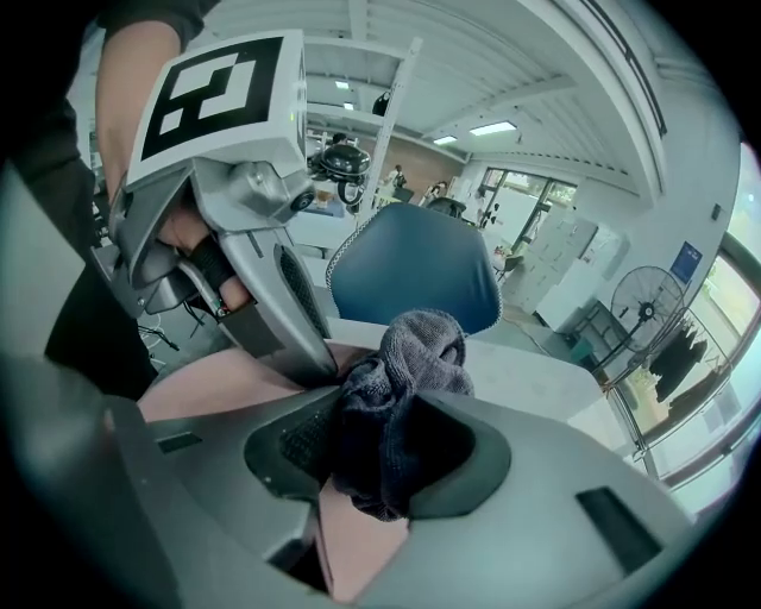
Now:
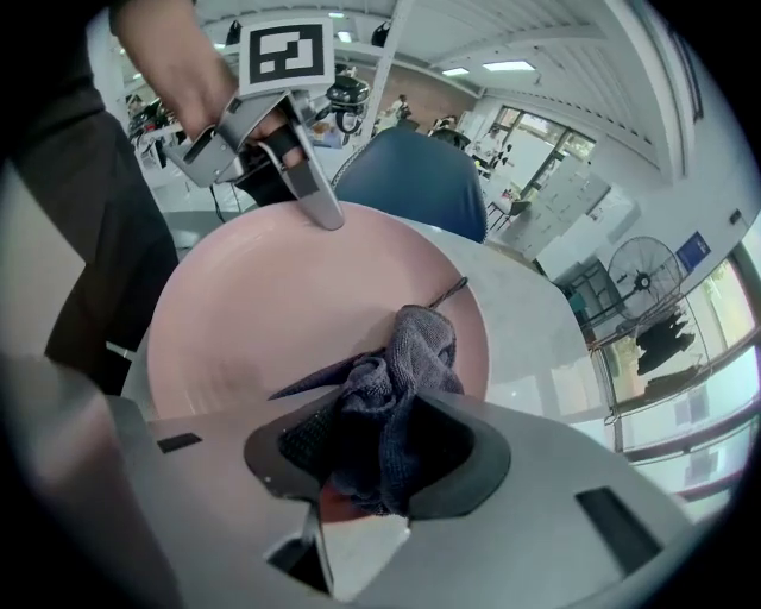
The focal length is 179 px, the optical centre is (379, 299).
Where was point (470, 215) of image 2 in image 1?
[481, 297]
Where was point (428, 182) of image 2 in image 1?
[434, 261]
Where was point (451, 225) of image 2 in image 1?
[462, 310]
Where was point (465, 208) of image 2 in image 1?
[475, 287]
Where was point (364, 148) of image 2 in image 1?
[364, 225]
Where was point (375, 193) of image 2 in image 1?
[376, 276]
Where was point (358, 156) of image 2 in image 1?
[358, 234]
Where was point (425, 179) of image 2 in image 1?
[430, 258]
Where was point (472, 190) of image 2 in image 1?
[481, 267]
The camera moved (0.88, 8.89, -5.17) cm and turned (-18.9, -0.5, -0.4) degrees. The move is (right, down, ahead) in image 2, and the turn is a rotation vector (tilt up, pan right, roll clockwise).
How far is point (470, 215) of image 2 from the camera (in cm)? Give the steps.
Same point in image 1: (481, 297)
Lens distortion: too large to triangulate
Depth by eye ~ 45.1 cm
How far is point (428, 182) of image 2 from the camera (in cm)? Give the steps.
Same point in image 1: (434, 261)
Lens distortion: too large to triangulate
Depth by eye ~ 41.7 cm
